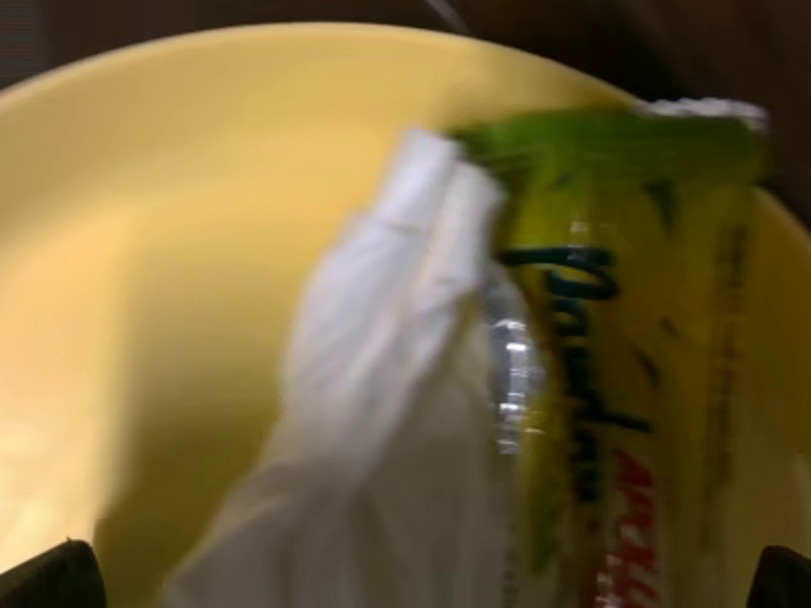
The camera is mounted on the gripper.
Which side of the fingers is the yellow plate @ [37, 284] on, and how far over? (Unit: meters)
I'd say 0.052 meters to the left.

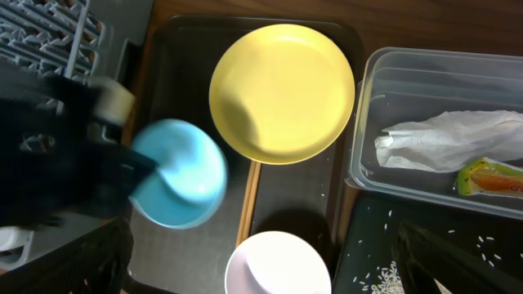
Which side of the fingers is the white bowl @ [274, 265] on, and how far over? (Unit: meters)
I'd say 0.019 meters to the right.

